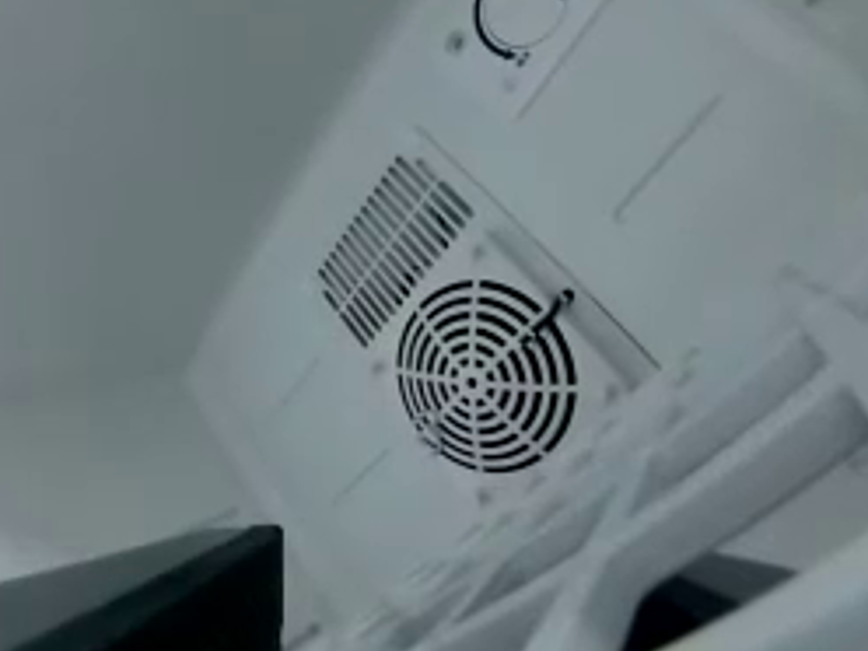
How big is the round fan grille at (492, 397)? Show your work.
Real size ≈ 8.1 cm
Endpoints: (462, 278), (511, 471)
Size in pixels = √((511 - 462)² + (471 - 278)²) = 199 px
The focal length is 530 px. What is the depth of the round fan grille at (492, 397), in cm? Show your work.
Distance = focal length × real size / size in pixels = 530 × 8.1 / 199 = 21.6 cm
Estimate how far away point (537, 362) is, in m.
0.20
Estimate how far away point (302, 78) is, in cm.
21.8
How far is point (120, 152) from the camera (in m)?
0.18
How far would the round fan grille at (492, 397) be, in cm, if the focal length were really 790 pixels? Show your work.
Distance = focal length × real size / size in pixels = 790 × 8.1 / 199 = 32.2 cm
